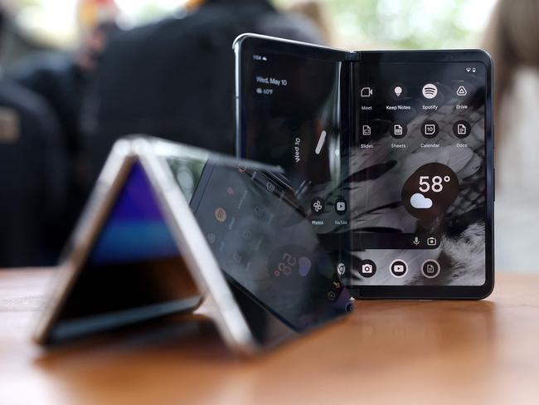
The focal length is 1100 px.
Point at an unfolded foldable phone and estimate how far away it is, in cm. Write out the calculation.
Location: (193, 251)
Opposite edges: (69, 243), (337, 258)
Size in pixels = √((337 - 69)² + (258 - 243)²) = 268 px
Physical size ≈ 11.0 cm
Depth = focal length × physical size / size in pixels = 1100 × 11.0 / 268 = 45.1 cm
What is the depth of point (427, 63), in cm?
55.2
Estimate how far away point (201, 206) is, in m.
0.47
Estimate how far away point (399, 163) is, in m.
0.55
